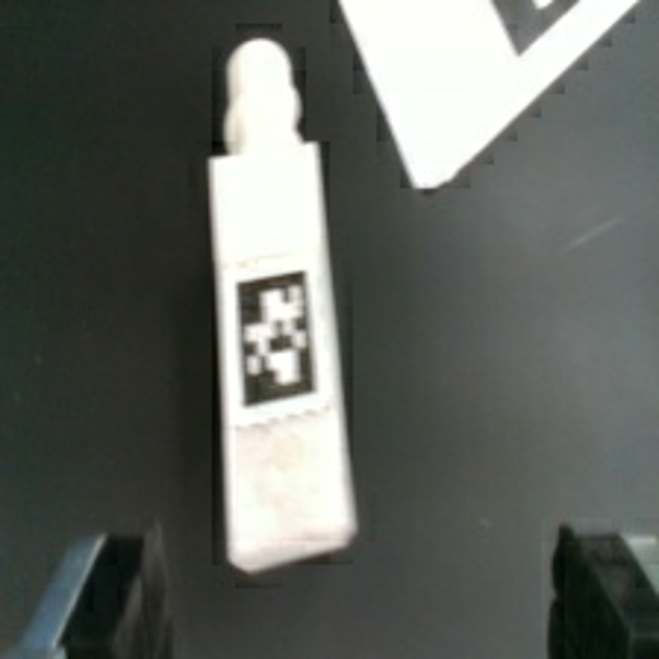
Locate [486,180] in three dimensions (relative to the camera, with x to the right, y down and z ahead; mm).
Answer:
(56, -30, 171)

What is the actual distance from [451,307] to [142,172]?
0.112m

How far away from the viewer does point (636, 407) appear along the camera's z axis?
0.157 m

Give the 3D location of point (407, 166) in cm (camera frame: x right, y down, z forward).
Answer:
(2.7, -3.3, 17.0)

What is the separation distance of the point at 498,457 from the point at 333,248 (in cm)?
6.8

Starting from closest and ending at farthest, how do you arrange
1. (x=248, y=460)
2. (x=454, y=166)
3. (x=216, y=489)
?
(x=248, y=460) < (x=216, y=489) < (x=454, y=166)

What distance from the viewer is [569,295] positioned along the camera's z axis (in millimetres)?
164

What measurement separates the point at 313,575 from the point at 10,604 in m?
0.090

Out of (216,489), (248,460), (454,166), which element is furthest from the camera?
(454,166)

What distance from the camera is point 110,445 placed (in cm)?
14.8

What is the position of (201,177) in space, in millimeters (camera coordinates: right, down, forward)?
(-47, -29, 166)

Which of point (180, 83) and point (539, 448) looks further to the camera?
point (180, 83)

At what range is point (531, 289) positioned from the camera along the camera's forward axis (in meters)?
0.163

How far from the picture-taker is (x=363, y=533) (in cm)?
14.6

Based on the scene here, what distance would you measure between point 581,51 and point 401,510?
0.125 m

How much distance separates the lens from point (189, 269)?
16.0cm

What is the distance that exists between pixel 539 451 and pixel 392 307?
55 mm

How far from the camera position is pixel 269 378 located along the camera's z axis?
12.3cm

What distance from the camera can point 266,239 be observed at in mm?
131

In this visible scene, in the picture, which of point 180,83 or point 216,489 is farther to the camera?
point 180,83

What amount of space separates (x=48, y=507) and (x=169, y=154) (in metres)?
0.076

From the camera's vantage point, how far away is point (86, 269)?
159 mm
